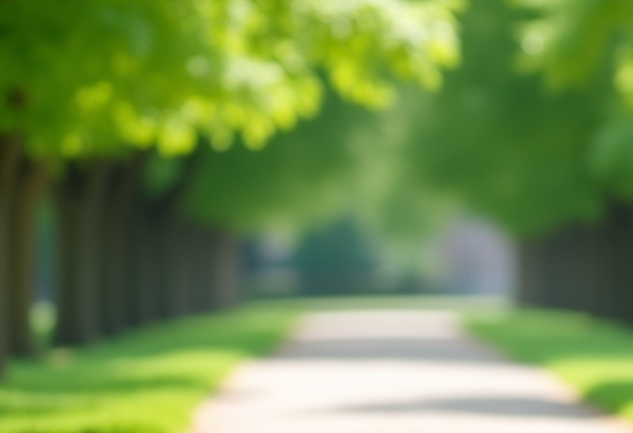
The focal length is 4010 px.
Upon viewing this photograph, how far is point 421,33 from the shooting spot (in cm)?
4549

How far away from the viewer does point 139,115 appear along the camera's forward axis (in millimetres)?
51271

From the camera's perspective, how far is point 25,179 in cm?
6183

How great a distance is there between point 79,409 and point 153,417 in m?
2.81

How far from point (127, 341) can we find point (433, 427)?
142 feet

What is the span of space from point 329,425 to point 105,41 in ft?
19.6

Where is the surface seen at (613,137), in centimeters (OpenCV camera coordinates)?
(502, -134, 6761)

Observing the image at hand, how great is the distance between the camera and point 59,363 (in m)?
61.2

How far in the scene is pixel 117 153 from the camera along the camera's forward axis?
69760mm

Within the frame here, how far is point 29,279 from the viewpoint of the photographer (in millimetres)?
63944

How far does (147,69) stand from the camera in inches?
1789

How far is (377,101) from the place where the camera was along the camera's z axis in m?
47.3

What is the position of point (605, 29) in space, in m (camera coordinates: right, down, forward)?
(3.97, -2.57, 54.90)

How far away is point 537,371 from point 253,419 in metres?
19.6

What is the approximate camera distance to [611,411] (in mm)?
41205

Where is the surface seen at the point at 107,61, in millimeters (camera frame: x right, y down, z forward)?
(-2228, -1654, 42792)
